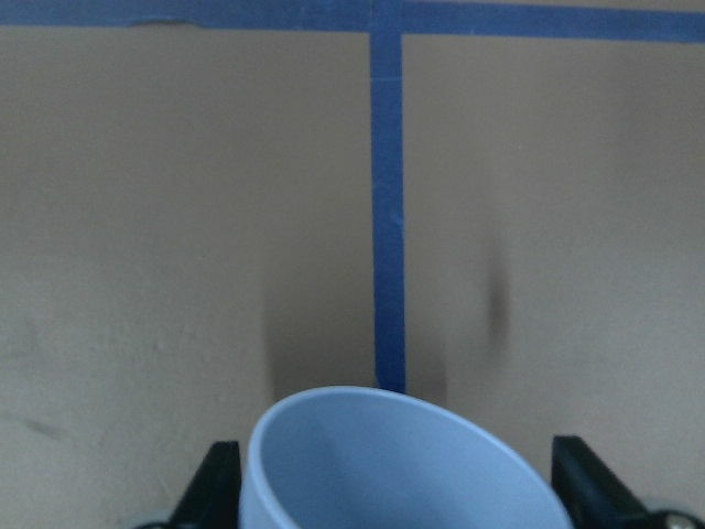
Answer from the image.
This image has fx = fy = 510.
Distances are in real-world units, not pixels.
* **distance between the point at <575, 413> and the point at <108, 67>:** 18.5 cm
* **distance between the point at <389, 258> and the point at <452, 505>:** 7.5 cm
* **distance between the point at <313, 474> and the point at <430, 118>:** 11.2 cm
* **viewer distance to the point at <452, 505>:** 14.7 cm
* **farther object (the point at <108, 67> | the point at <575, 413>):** the point at <575, 413>
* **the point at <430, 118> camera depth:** 15.9 cm
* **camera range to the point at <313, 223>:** 15.9 cm
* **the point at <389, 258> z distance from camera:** 16.3 cm
